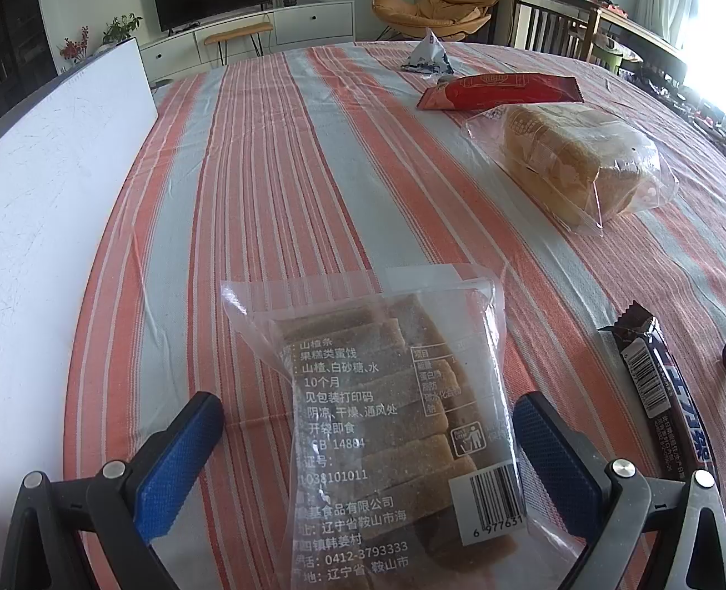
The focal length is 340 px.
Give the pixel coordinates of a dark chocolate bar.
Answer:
[662, 393]

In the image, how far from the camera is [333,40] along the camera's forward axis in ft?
6.884

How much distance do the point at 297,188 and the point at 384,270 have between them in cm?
7.8

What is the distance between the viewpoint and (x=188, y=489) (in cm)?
7.8

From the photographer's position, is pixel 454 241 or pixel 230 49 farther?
pixel 230 49

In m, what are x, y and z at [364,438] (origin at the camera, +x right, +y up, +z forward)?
(0.000, -0.038, 0.085)

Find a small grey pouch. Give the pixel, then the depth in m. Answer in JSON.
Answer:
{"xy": [429, 54], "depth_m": 0.305}

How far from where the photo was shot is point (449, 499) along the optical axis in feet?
0.238

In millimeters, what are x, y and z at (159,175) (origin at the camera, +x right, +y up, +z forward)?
(-149, 88, 208)

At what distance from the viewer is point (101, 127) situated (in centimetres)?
16.7

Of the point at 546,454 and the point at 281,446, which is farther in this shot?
the point at 281,446

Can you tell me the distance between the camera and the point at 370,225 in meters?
0.166

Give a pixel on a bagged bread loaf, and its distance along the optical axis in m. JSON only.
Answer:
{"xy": [579, 165], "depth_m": 0.136}

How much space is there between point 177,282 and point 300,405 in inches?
3.86

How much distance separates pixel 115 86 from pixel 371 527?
321 millimetres

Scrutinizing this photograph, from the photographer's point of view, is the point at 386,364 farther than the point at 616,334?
No

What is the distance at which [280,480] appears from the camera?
9.8cm

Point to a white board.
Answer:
(18, 249)

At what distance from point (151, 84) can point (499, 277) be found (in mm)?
2868

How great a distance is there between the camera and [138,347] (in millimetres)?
126

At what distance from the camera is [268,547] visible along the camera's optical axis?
83 mm

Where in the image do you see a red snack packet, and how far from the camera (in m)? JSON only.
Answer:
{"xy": [501, 90], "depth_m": 0.213}
